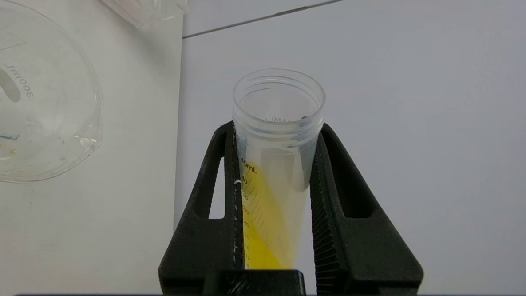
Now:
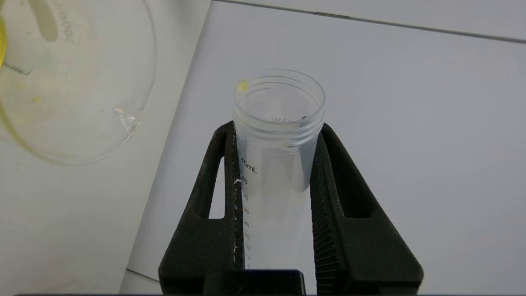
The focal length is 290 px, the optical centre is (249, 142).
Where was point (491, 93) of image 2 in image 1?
[471, 22]
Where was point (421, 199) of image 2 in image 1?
[438, 151]
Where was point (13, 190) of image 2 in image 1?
[28, 244]
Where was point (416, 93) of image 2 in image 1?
[394, 50]
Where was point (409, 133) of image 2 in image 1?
[400, 90]
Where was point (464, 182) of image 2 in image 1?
[477, 119]
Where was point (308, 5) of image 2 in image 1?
[266, 10]
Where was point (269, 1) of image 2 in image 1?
[231, 20]
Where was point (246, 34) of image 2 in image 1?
[219, 56]
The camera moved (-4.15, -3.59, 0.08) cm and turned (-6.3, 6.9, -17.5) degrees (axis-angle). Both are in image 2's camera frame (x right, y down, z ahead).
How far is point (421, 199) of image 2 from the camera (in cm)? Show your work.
In image 1: (438, 151)
Lens distortion: small
Without the rotation = (438, 151) rotated by (6.3, -6.9, 17.5) degrees = (385, 167)
Disparity in x = 385 - 421 = -36 px
Pixels from centre = 385 - 249 = 136 px
Depth = (focal length × move right - pixels from centre × move ahead) / disparity = (290 × (-4.15) - 136 × 0.08) / (-36) = (-1203.5 - 10.88) / (-36) = -1214.38 / (-36) = 33.7 cm
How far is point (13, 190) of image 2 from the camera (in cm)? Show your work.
In image 1: (28, 244)
Lens distortion: small
Without the rotation = (28, 244) rotated by (6.3, -6.9, 17.5) degrees = (-46, 137)
Disparity in x = -46 - 13 = -59 px
Pixels from centre = -46 - 249 = -295 px
Depth = (focal length × move right - pixels from centre × move ahead) / disparity = (290 × (-4.15) - (-295) × 0.08) / (-59) = (-1203.5 - (-23.6)) / (-59) = -1179.9 / (-59) = 20.0 cm
